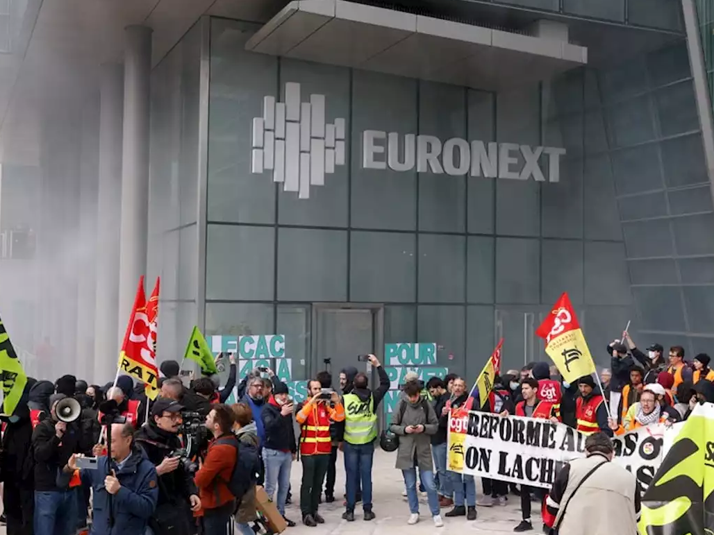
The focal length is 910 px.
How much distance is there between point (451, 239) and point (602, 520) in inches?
553

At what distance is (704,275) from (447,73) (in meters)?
7.12

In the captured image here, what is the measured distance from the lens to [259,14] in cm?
1779

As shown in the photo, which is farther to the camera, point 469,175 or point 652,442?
point 469,175

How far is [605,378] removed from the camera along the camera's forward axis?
14.6 meters

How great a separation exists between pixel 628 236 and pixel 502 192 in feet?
11.5

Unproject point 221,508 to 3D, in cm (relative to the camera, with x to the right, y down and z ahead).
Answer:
(-113, 201, 755)

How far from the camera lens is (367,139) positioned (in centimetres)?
1893

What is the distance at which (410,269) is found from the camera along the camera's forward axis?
63.4ft

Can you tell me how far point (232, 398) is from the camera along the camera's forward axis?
17473 millimetres

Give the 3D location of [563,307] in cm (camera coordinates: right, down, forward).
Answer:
(235, 45, 1032)

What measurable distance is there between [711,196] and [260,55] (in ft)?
32.3

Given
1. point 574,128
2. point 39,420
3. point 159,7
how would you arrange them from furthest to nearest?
point 574,128, point 159,7, point 39,420

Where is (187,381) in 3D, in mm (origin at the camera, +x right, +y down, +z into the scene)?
(-3314, 2245, 17799)

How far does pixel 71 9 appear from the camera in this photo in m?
17.7

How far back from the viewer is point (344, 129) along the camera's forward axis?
1876cm

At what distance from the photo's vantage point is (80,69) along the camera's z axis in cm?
2292

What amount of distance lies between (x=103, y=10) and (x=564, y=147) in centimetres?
1067

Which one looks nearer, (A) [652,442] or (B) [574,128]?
(A) [652,442]

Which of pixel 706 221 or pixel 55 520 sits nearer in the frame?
pixel 55 520

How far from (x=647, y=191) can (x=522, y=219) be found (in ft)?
9.83

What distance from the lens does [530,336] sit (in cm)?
2067

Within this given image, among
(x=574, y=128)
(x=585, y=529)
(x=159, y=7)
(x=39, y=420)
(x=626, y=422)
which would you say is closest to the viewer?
(x=585, y=529)
